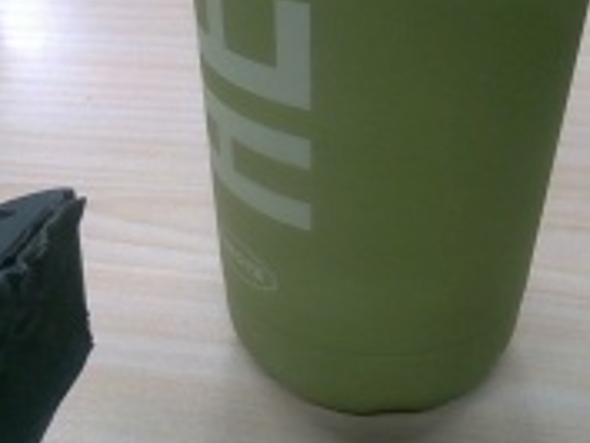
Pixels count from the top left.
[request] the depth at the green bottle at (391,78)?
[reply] 10.8 cm
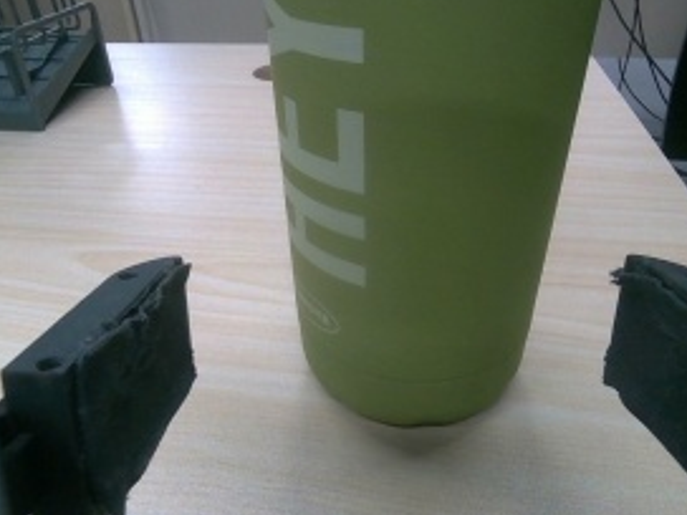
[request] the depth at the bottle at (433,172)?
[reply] 10.8 cm
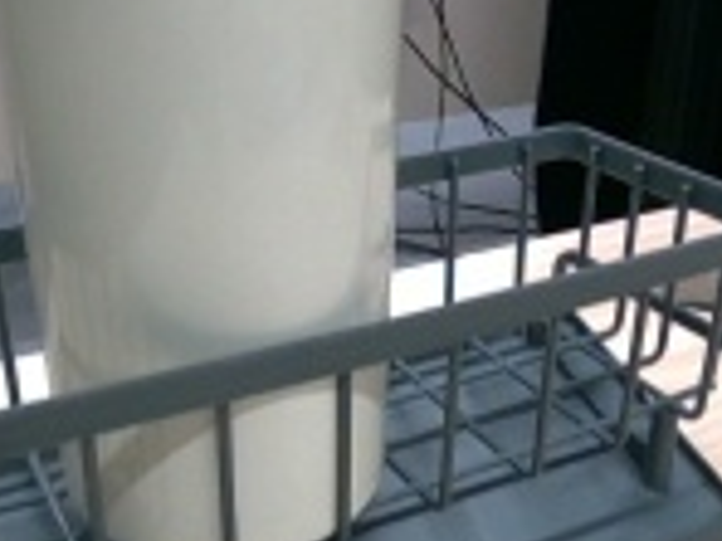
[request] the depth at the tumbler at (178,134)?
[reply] 18.7 cm
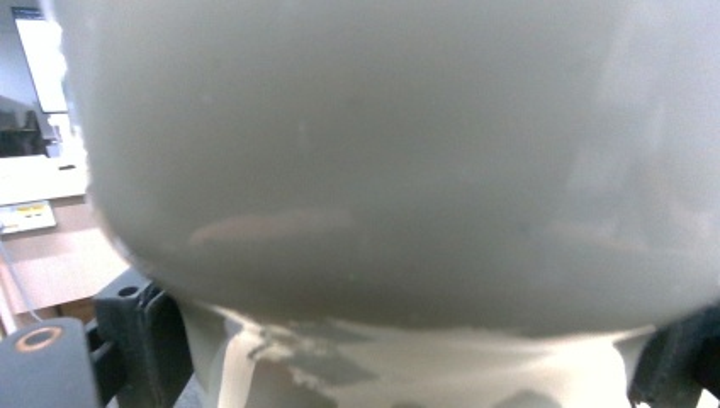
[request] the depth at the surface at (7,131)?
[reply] 292.2 cm
